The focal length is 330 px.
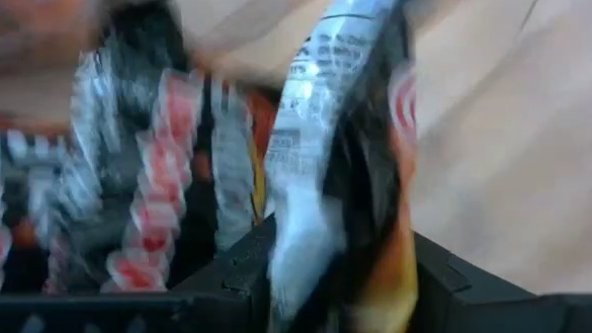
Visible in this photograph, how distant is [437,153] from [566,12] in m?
0.123

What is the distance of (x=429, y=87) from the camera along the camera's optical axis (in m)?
0.195

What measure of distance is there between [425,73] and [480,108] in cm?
3.8

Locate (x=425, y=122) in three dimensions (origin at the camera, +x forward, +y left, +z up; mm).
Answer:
(192, -76, 26)

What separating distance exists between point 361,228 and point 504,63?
18.4 centimetres

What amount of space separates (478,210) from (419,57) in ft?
0.316

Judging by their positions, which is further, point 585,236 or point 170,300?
point 585,236

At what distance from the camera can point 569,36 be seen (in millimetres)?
199

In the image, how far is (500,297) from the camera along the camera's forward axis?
0.055 metres

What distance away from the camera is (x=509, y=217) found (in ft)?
0.608

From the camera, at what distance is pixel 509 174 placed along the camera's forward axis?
0.619ft

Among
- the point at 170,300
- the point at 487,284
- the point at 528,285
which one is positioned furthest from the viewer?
the point at 528,285

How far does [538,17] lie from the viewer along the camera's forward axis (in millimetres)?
200

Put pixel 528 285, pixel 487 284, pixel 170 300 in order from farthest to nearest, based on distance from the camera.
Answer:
pixel 528 285 → pixel 487 284 → pixel 170 300

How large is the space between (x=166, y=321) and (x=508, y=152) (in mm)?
209

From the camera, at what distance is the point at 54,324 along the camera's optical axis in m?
0.036

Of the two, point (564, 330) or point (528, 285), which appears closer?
point (564, 330)

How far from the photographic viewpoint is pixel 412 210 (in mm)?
185

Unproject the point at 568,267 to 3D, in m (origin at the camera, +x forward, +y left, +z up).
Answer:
(0.182, -0.154, -0.057)

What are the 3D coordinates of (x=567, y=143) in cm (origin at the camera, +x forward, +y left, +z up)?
(19.1, -16.0, 1.4)

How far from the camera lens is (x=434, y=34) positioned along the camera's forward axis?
0.199m

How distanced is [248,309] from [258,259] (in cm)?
1.3
